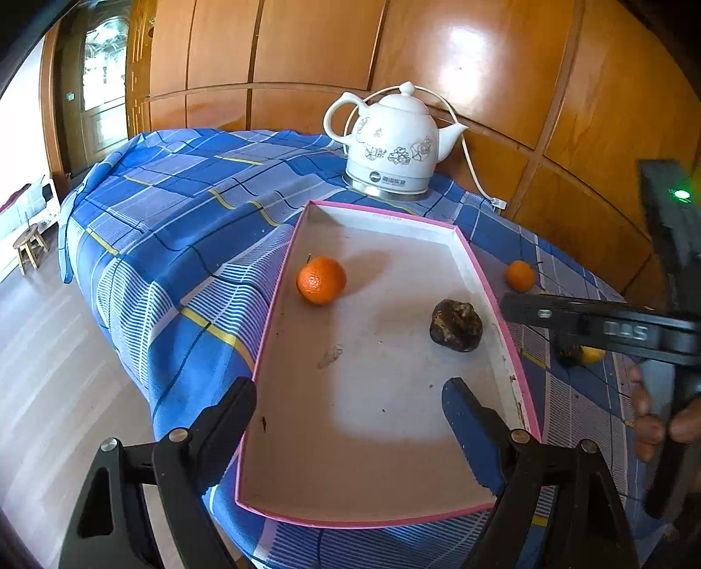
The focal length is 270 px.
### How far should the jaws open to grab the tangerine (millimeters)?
37 mm

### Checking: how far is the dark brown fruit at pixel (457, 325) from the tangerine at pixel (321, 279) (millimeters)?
112 mm

